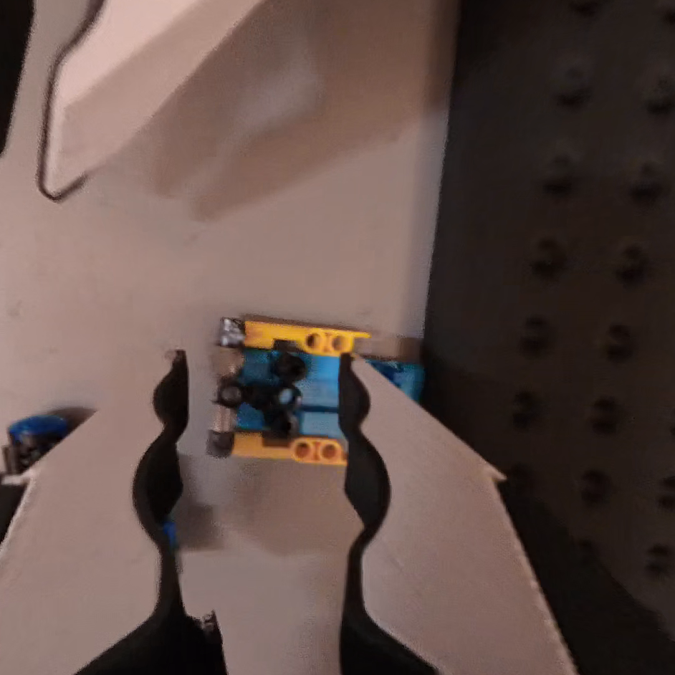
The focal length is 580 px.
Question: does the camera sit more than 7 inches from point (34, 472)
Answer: no

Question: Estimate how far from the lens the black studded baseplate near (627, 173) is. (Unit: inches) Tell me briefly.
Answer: About 6.8 inches.

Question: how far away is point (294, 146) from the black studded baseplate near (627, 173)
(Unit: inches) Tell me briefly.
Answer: It comes to 3.5 inches.

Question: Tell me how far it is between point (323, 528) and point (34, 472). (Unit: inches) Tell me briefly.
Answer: They're about 4.4 inches apart.

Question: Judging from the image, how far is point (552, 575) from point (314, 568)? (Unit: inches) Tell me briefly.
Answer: The distance is about 4.7 inches.

